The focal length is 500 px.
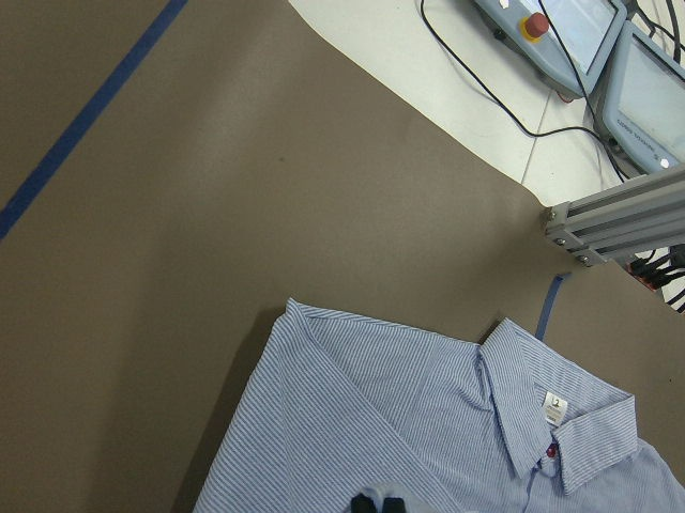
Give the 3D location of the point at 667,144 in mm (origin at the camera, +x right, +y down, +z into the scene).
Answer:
(487, -173, 745)

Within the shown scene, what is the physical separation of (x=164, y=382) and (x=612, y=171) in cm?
68.0

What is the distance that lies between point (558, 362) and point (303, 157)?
0.29 metres

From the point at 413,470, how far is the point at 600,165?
1.812 ft

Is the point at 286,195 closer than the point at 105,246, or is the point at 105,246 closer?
the point at 105,246

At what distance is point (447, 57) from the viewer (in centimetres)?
62.0

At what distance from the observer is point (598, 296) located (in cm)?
49.5

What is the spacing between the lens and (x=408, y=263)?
1.326 feet

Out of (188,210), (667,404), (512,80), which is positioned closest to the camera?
(188,210)

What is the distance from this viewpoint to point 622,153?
72.0 cm

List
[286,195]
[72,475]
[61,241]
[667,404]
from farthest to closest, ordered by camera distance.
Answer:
[667,404] → [286,195] → [61,241] → [72,475]

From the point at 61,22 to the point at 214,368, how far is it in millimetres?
246

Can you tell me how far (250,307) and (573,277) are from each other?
12.60 inches

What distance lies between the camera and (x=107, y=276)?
0.998 feet

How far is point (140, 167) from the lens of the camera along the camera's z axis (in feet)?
1.07

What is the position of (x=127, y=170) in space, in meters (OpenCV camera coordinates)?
(-0.139, -0.058, 0.322)

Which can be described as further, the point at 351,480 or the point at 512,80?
the point at 512,80

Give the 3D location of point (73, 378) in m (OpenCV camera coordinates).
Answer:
(-0.154, 0.069, 0.285)

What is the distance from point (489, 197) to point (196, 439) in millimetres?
318

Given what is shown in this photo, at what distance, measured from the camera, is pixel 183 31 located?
0.36 meters

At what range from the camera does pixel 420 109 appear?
58.3 centimetres

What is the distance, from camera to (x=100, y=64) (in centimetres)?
32.8

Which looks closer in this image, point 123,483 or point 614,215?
point 123,483
